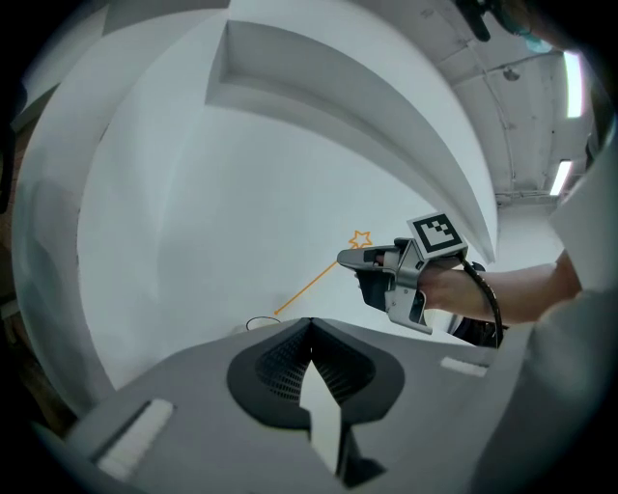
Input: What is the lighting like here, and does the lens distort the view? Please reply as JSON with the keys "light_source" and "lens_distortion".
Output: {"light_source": "bright ceiling lights", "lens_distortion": "strong fisheye curve with dark corners"}
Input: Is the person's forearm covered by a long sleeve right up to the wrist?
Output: No, the forearm is bare.
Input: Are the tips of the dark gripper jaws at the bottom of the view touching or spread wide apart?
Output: The tips of the dark jaws are together, or very nearly so.
Input: From the camera, how far is the spot at (307, 287) in millimetres? Roughly is fine. Answer in JSON.
Output: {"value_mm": 359}
Input: If I'm looking through this camera, how far away is the surface at (261, 150) in millimetres? Roughly is fine. Answer in JSON.
Output: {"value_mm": 290}
